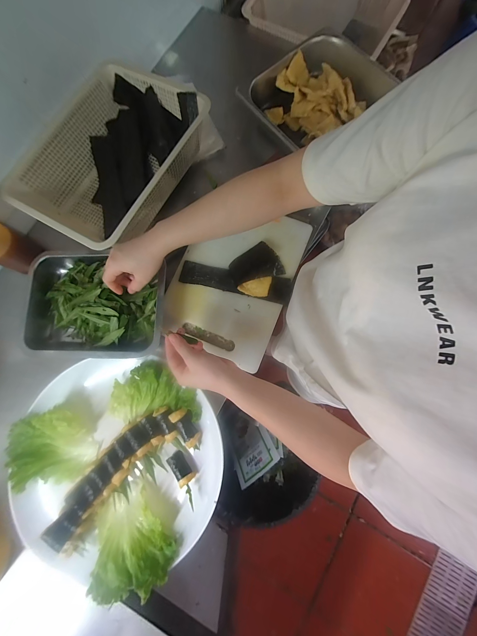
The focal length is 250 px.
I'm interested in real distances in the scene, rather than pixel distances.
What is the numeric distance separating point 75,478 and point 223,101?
809 millimetres

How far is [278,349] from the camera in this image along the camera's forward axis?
0.47 m

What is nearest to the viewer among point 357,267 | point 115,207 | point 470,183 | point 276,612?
point 470,183

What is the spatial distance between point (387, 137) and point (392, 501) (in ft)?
1.11

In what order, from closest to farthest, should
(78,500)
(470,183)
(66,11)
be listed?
(470,183)
(78,500)
(66,11)

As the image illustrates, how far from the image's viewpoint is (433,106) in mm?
163

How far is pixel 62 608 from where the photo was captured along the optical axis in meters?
0.47

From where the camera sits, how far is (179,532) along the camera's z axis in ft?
1.33

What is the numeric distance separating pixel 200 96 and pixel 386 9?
23.87 inches

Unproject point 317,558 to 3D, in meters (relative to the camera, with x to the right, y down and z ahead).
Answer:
(0.382, 1.151, 1.215)

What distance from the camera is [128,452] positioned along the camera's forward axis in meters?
0.42

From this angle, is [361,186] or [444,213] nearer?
[444,213]

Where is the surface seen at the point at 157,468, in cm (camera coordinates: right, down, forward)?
(-13.4, 24.9, 42.2)

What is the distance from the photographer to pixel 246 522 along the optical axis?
778 millimetres

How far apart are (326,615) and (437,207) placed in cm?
173.3

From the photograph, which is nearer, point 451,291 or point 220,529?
point 451,291

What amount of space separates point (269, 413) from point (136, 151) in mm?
570

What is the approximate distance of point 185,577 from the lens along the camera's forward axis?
56.2cm

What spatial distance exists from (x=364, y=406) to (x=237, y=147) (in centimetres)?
57.6

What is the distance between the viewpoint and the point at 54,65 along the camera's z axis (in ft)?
2.32

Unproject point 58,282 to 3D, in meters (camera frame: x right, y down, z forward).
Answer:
(-0.334, -0.068, 0.464)

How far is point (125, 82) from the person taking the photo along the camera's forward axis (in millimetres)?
471

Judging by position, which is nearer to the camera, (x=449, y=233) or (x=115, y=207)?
(x=449, y=233)
